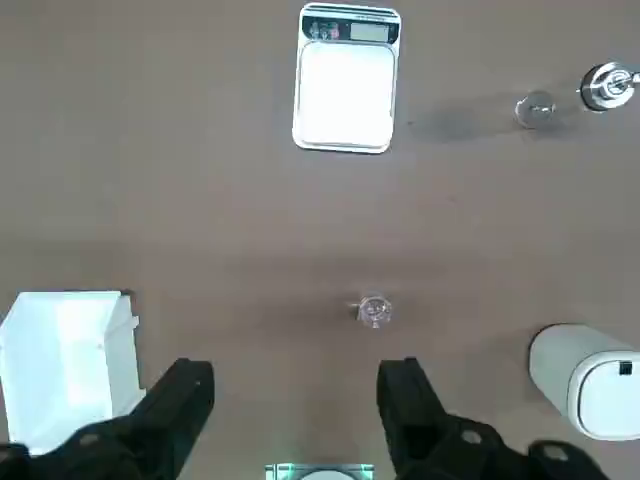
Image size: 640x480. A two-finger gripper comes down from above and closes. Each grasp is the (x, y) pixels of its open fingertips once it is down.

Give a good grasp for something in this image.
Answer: [[529, 86], [538, 131]]

